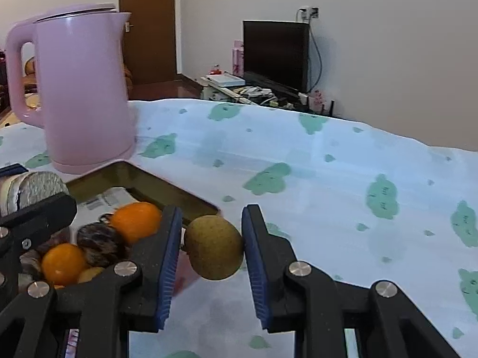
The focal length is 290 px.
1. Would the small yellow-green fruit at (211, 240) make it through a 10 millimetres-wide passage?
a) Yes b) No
b) No
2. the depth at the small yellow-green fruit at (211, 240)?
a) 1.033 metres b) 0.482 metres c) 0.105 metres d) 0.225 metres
c) 0.105 metres
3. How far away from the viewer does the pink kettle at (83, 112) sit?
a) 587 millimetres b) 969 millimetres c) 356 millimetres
c) 356 millimetres
